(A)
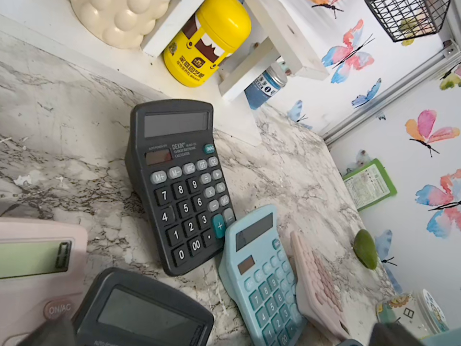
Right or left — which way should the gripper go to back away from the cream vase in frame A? right
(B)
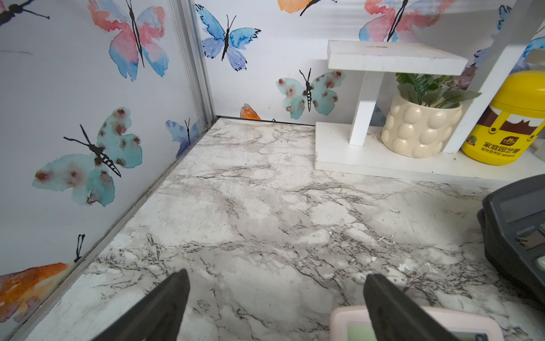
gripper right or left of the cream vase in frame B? left
